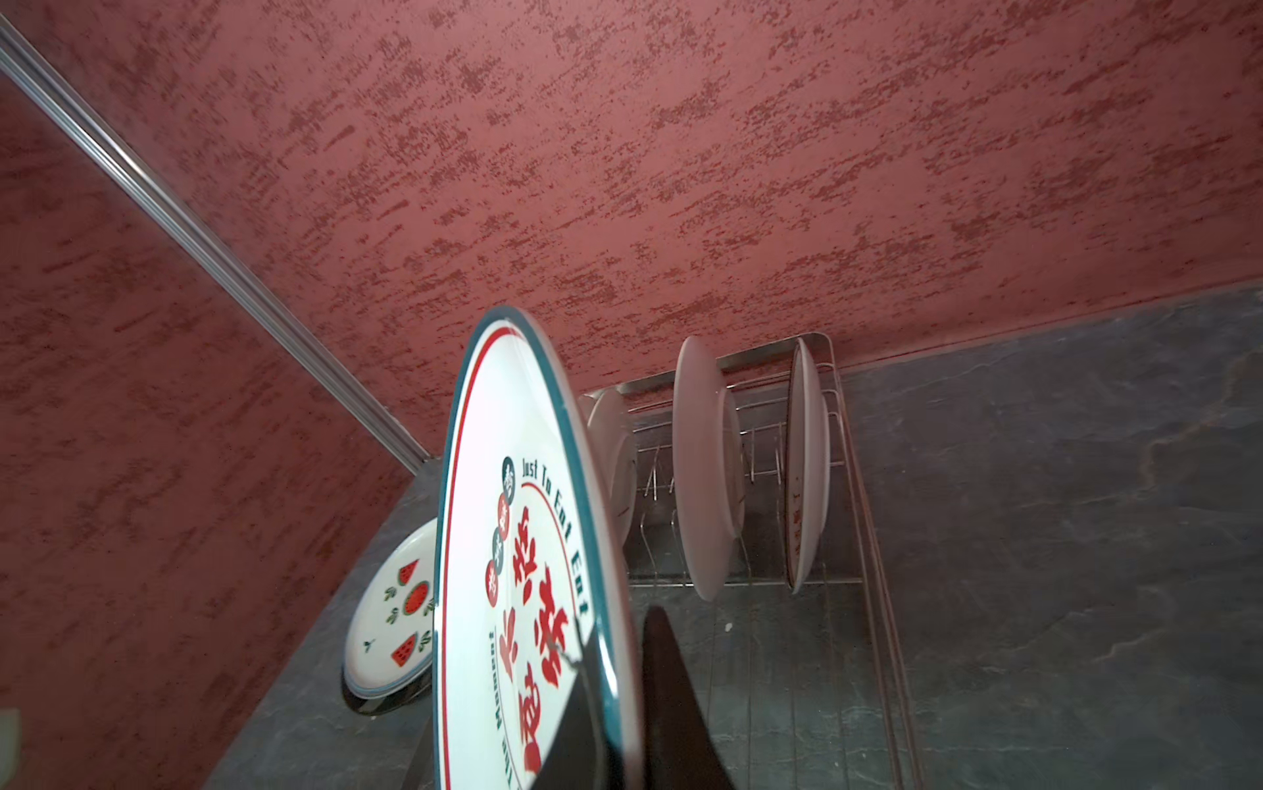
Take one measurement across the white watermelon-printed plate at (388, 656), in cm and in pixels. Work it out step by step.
Actual size ~ 19.6 cm
Edge pixels: (385, 711), (392, 552)
Size in the image = sqrt((392 - 385)**2 + (711 - 552)**2) = 159 px
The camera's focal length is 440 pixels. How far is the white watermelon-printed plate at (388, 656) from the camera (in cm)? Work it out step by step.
Distance = focal length * actual size / size in the image = 440 * 19.6 / 159 = 54.2 cm
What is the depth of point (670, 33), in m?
0.39
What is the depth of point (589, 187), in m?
0.49
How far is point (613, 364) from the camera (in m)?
0.65
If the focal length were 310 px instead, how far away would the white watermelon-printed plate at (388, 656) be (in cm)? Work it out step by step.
Distance = focal length * actual size / size in the image = 310 * 19.6 / 159 = 38.2 cm
